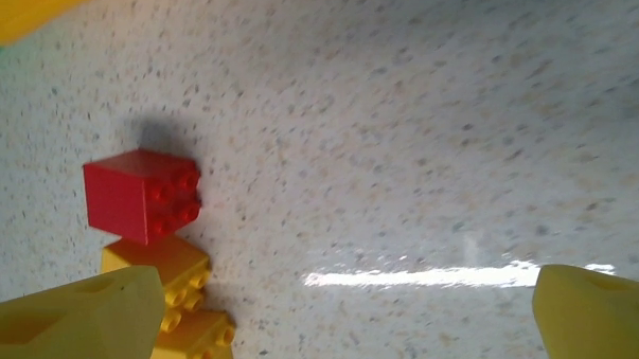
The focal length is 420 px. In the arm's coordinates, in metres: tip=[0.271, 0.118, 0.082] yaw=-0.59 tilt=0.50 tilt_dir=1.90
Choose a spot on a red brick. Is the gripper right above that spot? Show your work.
Red brick: pixel (143, 195)
Going straight down, the gripper lands at: (421, 192)
Error right in the picture ≈ -0.112 m
Error up in the picture ≈ -0.005 m
Picture right, in the arm's axes = (cos(yaw), sin(yaw)) = (cos(-0.59), sin(-0.59)) = (0.831, -0.556)
Picture up, in the arm's axes = (-sin(yaw), cos(yaw)) = (0.556, 0.831)
Move = error right * picture right + error up * picture up = -0.112 * (0.831, -0.556) + (-0.005) * (0.556, 0.831) = (-0.096, 0.058) m
Target = tip + move = (0.271, 0.118) + (-0.096, 0.058) = (0.175, 0.176) m
Distance to move = sqrt((-0.096)^2 + 0.058^2) = 0.112 m
Lined up (within 0.02 m)? 0.112 >= 0.02, so no
